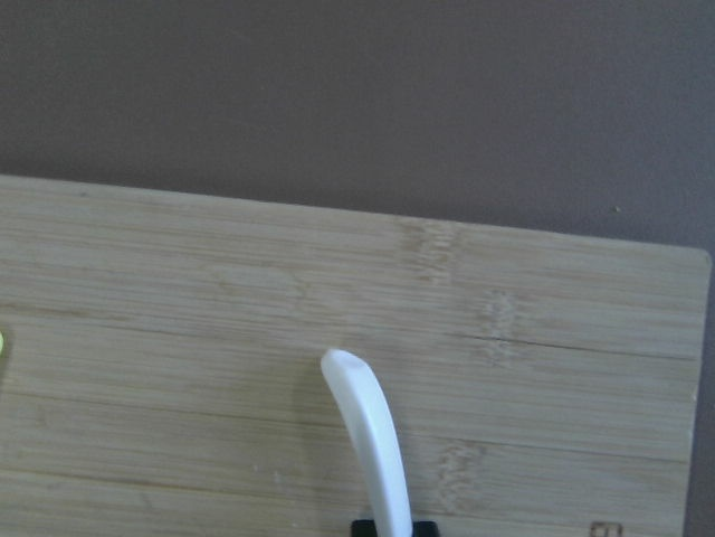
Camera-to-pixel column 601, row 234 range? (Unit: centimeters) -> 17.2cm
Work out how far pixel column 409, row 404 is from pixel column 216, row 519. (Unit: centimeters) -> 6.6cm
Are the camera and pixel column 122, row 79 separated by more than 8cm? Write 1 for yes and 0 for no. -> 1
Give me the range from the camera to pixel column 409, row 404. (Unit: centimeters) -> 15.3cm
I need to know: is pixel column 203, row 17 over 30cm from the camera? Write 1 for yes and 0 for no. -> 0
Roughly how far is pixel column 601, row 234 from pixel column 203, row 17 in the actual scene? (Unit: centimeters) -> 14.9cm
